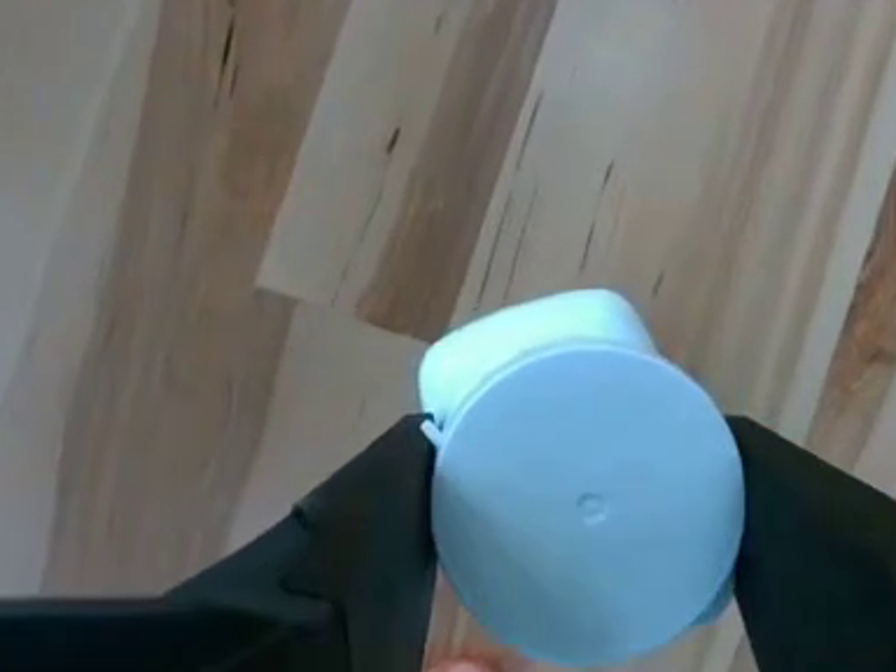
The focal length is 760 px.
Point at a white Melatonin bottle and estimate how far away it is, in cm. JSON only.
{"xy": [577, 491], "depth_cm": 8.8}
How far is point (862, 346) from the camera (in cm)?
17.9
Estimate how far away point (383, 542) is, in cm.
7.1
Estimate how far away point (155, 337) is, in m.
0.17
